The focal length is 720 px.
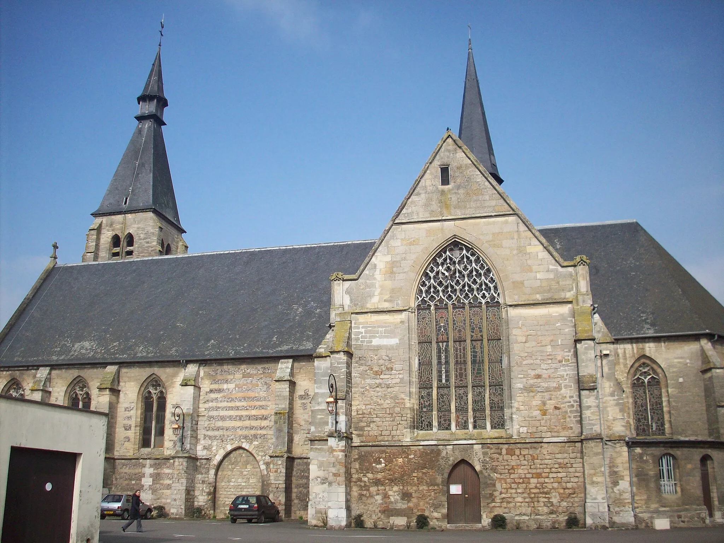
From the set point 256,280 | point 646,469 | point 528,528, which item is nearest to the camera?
point 528,528

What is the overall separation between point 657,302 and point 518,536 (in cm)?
1255

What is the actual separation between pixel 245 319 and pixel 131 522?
11.7 m

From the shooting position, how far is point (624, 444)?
1908 cm

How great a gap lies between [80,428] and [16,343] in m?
20.7

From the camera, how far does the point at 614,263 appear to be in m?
28.1

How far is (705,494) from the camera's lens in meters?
22.9

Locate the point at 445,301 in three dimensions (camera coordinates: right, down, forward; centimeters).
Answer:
(249, 90, 2145)

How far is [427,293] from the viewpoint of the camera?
21672mm

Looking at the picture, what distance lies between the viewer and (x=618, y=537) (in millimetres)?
15672

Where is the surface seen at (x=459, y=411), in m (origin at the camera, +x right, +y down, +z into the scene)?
(2.77, 4.00, 20.53)

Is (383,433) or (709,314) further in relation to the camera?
(709,314)

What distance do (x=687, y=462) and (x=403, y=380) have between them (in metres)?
9.79

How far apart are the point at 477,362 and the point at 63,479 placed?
11.7 meters

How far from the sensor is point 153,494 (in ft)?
88.4

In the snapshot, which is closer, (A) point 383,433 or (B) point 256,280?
(A) point 383,433

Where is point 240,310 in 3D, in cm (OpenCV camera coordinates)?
(-512, 166, 3022)

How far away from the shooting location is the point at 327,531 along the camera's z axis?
19.0 meters

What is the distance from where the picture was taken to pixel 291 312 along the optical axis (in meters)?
29.3

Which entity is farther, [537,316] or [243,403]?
[243,403]

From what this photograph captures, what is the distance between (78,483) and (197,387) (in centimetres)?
1443

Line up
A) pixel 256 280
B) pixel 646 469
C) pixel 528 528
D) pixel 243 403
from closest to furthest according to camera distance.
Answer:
pixel 528 528 → pixel 646 469 → pixel 243 403 → pixel 256 280

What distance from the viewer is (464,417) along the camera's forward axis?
20469 mm
